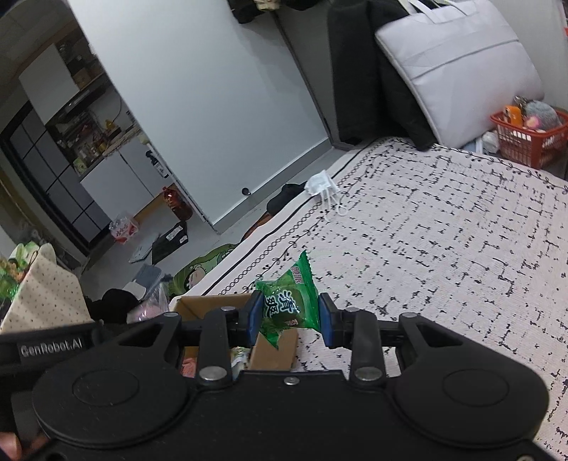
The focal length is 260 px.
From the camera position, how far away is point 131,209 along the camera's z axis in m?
2.30

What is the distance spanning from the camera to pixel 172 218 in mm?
1971

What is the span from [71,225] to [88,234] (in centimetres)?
27.2

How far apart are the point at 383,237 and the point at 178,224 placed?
5.621 feet

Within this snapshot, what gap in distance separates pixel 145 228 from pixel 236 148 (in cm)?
133.2

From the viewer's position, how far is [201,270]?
1.35 m

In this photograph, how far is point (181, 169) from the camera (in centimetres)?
129.3

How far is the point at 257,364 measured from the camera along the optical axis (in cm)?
23.5

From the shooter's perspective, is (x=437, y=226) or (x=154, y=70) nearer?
(x=437, y=226)

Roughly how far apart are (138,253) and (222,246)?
92.2 centimetres

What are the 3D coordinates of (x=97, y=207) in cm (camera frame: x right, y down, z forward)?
(-227.3, -30.0, 249.8)

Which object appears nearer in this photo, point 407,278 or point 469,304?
point 469,304

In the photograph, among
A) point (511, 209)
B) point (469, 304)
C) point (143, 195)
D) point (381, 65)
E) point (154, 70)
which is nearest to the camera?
point (469, 304)

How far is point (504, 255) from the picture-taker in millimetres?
262

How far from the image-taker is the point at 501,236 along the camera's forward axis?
282 mm

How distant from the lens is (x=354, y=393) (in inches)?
1.99

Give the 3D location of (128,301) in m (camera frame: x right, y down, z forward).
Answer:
(-0.945, 0.398, 1.298)

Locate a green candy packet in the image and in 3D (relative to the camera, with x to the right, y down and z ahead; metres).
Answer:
(289, 301), at (-0.001, 0.036, 0.138)
